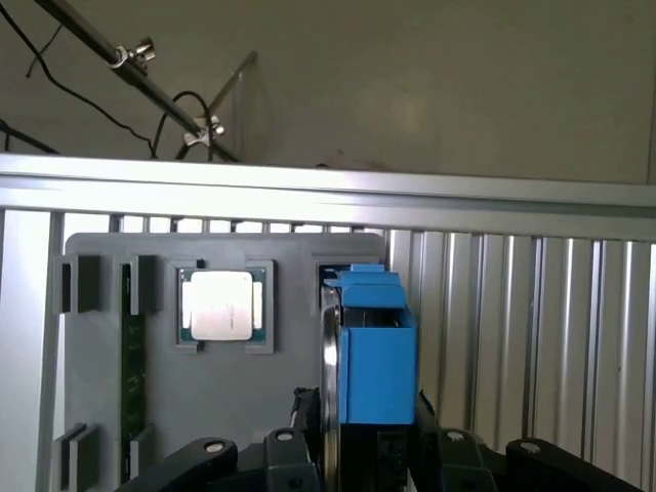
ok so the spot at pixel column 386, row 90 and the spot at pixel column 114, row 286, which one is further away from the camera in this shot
The spot at pixel column 386, row 90
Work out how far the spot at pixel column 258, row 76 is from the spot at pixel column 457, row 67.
56.3 cm
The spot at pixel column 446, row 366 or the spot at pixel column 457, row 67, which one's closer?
The spot at pixel column 446, row 366
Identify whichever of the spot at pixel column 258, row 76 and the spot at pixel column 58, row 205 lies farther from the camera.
The spot at pixel column 258, row 76
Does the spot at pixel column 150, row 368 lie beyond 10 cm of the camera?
Yes
